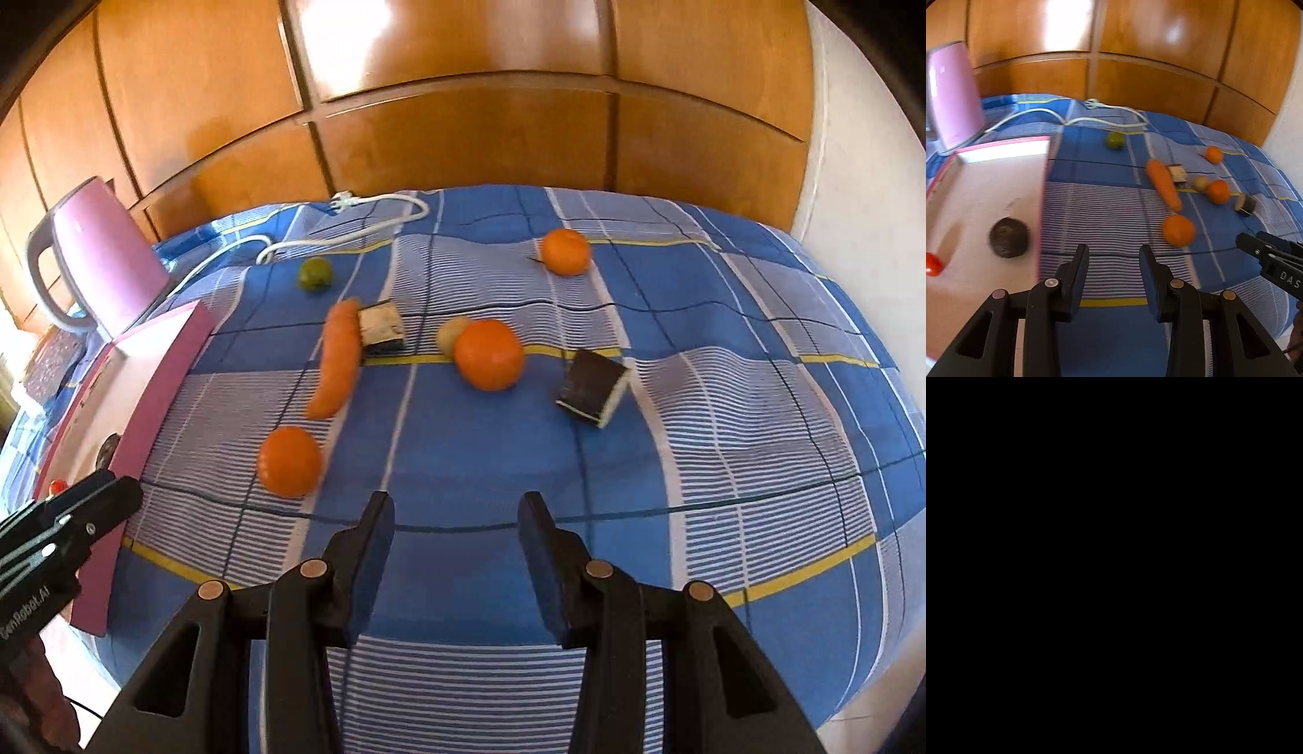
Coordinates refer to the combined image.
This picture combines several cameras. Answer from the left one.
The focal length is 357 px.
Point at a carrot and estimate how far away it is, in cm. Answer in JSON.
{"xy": [336, 365], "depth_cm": 20.1}
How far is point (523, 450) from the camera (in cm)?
16.9
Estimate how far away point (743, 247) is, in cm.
27.9
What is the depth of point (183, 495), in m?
0.17
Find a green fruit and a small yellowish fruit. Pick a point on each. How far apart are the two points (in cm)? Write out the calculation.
Green fruit: pixel (315, 274), depth ≈ 27.9 cm
Small yellowish fruit: pixel (452, 335), depth ≈ 20.6 cm
Offset in the image plane ≈ 13.9 cm
Depth offset = 27.9 - 20.6 = 7.3 cm
Total distance = √(offset in the image plane² + depth offset²) = √(13.9² + 7.3²) = 15.7 cm
